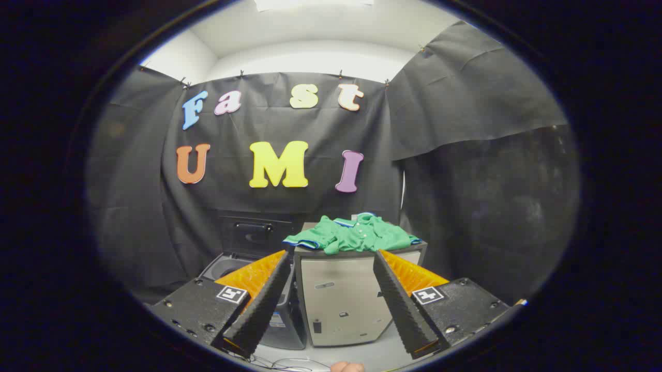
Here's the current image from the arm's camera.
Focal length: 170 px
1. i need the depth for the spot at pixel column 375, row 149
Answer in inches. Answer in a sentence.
The spot at pixel column 375, row 149 sits 42.5 inches from the camera.
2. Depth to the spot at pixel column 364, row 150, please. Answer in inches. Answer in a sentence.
The range from the camera to the spot at pixel column 364, row 150 is 42.1 inches.
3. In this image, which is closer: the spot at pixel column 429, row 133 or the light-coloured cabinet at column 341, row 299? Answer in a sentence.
When the spot at pixel column 429, row 133 and the light-coloured cabinet at column 341, row 299 are compared by distance to the camera, the closer is the light-coloured cabinet at column 341, row 299.
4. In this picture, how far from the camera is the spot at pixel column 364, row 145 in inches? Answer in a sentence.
The camera is separated from the spot at pixel column 364, row 145 by 42.1 inches.
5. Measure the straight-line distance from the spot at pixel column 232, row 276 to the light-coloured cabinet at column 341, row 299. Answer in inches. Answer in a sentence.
The 3D distance between the spot at pixel column 232, row 276 and the light-coloured cabinet at column 341, row 299 comes to 19.3 inches.
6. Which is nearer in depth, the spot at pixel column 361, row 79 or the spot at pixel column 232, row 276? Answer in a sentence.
In this photo, of the spot at pixel column 361, row 79 and the spot at pixel column 232, row 276, the one closer to the camera is the spot at pixel column 232, row 276.
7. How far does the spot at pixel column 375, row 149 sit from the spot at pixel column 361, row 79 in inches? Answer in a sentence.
The actual distance between the spot at pixel column 361, row 79 and the spot at pixel column 375, row 149 is close to 27.8 inches.
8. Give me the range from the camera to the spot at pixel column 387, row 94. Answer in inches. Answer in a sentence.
In this image, the depth of the spot at pixel column 387, row 94 is roughly 42.2 inches.
